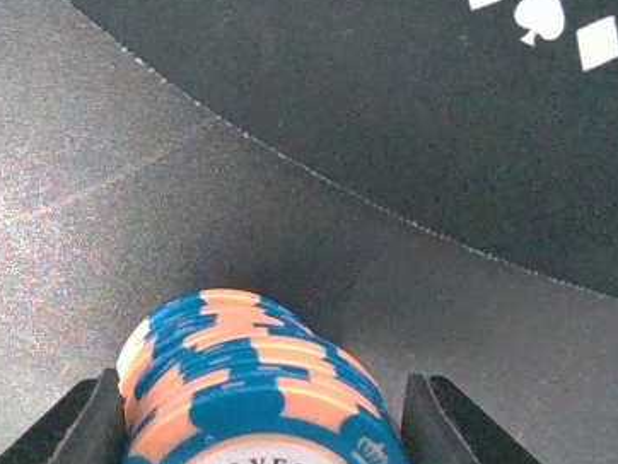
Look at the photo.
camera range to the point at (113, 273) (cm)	11.7
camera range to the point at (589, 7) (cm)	11.1
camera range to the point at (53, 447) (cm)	6.9
